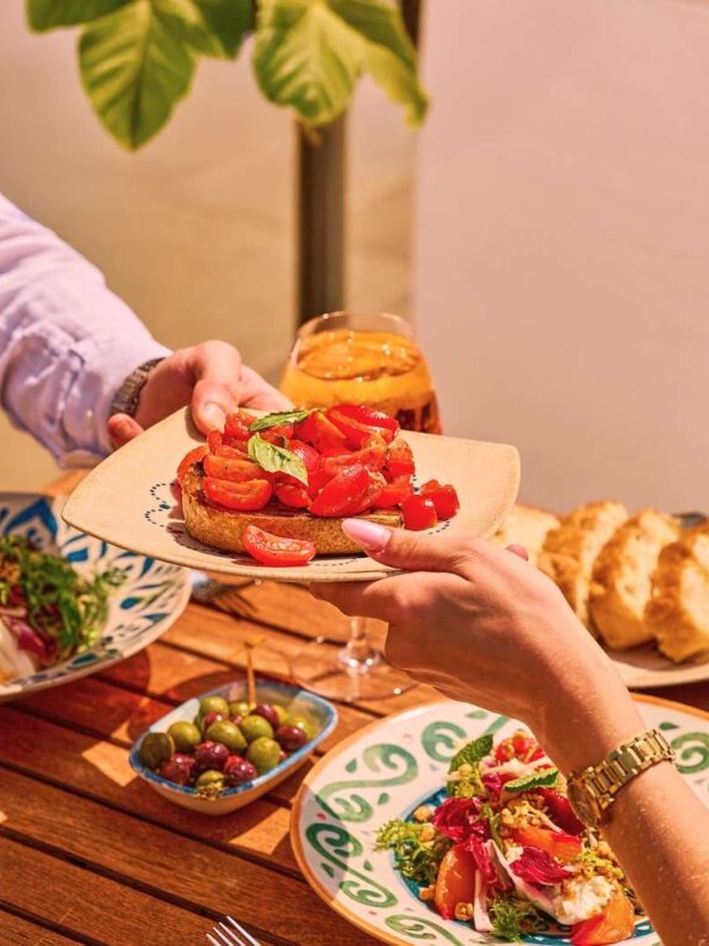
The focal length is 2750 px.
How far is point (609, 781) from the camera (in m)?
1.304
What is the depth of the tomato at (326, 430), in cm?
145.1
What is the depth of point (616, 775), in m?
1.304
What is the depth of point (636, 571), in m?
1.657
